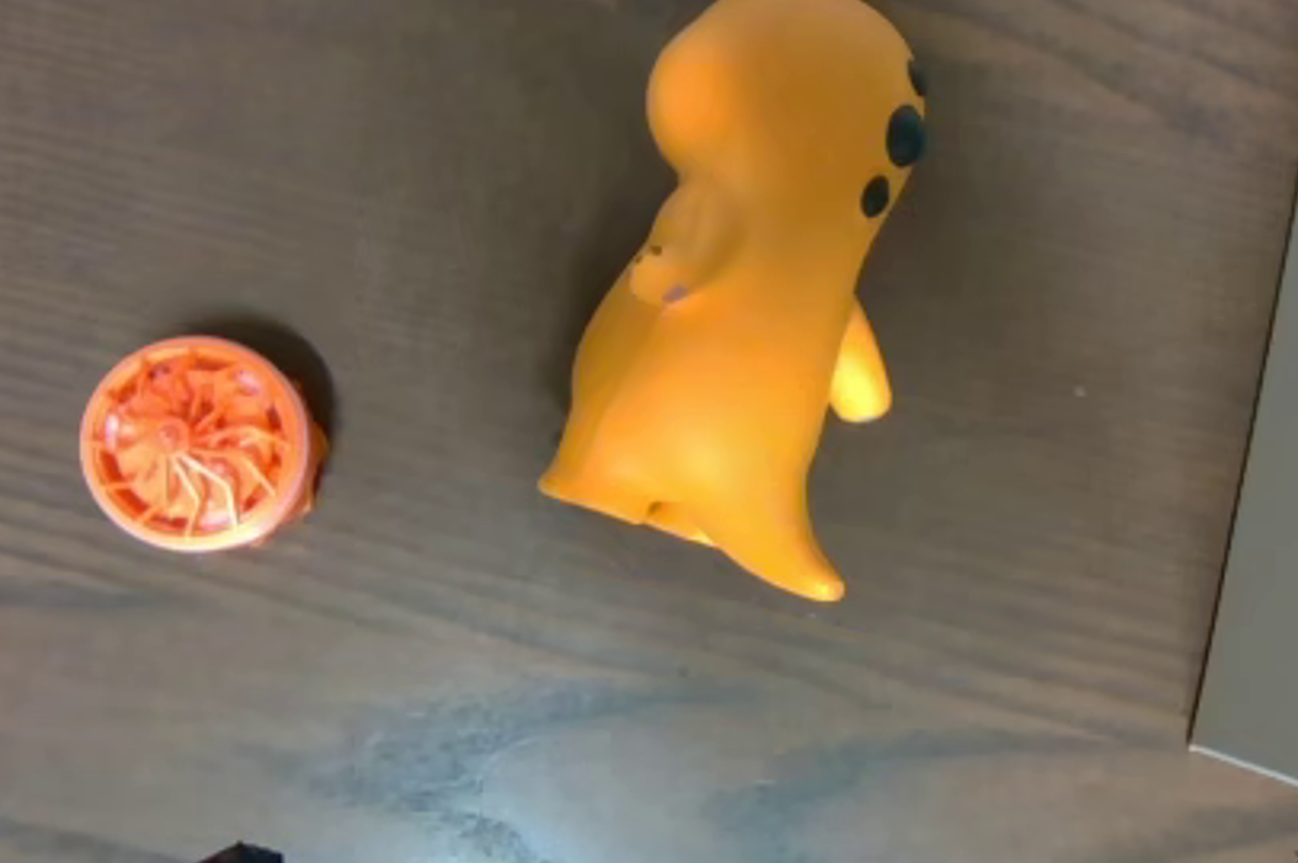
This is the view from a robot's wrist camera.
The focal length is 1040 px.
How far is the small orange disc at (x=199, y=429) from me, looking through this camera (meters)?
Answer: 0.246 meters
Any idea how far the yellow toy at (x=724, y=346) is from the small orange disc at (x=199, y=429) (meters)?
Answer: 0.130 meters
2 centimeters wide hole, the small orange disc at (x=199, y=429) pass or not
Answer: no
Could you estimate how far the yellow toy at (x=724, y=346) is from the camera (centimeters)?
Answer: 22.1 centimeters
